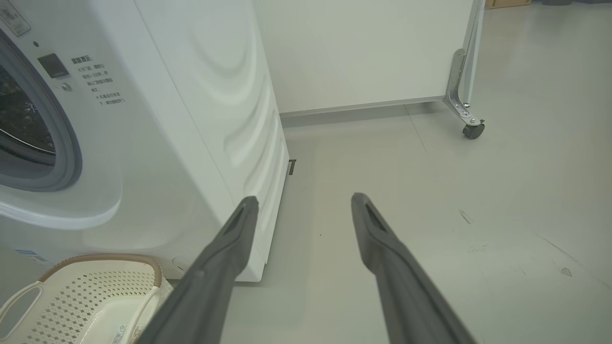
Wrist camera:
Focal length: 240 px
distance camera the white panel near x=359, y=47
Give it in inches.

29.3

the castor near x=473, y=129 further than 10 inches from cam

Yes

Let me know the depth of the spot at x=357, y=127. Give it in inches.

36.1

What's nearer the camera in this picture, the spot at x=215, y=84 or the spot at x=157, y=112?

spot at x=157, y=112

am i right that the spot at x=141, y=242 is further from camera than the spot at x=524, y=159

No

